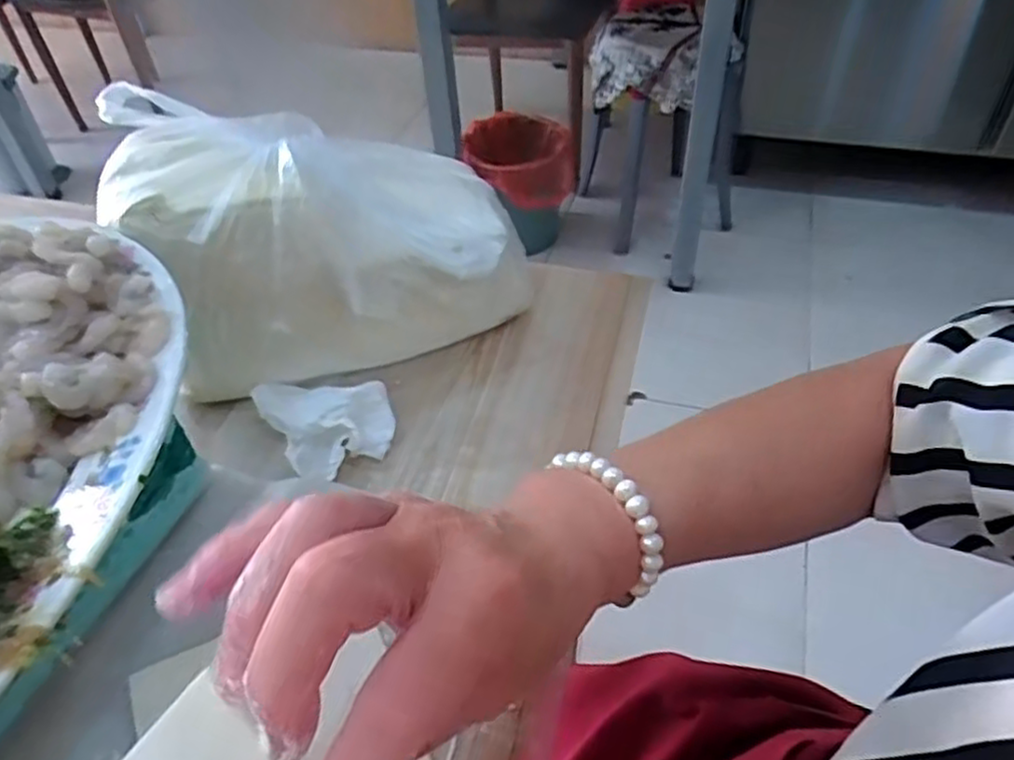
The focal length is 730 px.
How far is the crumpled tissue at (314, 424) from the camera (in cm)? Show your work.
Edge pixels: (260, 417), (395, 418)
Physical span ≈ 7.2 cm
Span in the image = √((395 - 260)² + (418 - 417)²) = 135 px
Distance = focal length × physical span / span in the image = 730 × 7.2 / 135 = 38.9 cm
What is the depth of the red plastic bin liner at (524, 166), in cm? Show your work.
Edge pixels: (461, 158), (573, 158)
Physical span ≈ 24.5 cm
Span in the image = 573 - 461 = 112 px
Distance = focal length × physical span / span in the image = 730 × 24.5 / 112 = 159.7 cm
